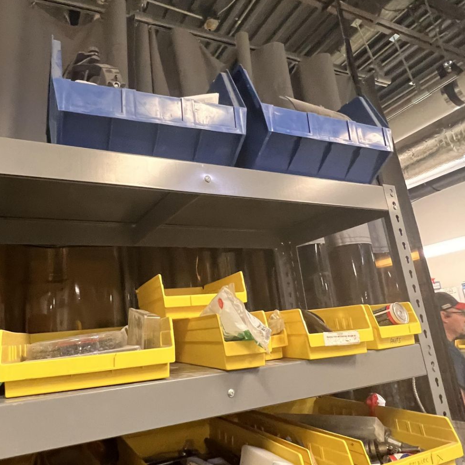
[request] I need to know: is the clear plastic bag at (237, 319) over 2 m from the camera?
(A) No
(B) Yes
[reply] A
